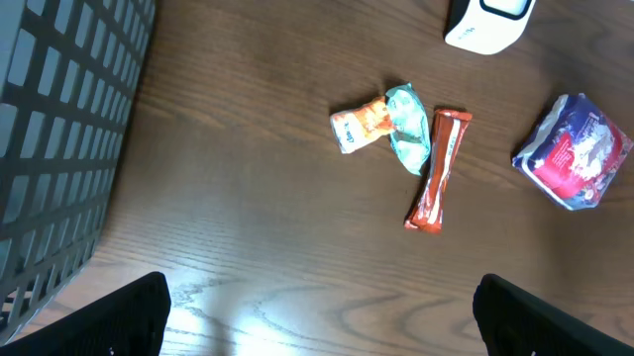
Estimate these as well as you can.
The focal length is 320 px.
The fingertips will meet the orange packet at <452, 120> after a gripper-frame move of 18.5 cm right, 5.1 cm down and 36.7 cm forward.
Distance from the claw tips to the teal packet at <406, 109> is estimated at 34.6 cm.
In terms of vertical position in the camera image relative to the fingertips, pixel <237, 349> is further down.
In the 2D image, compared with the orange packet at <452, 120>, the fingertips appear lower.
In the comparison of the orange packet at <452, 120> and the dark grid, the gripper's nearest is the dark grid.
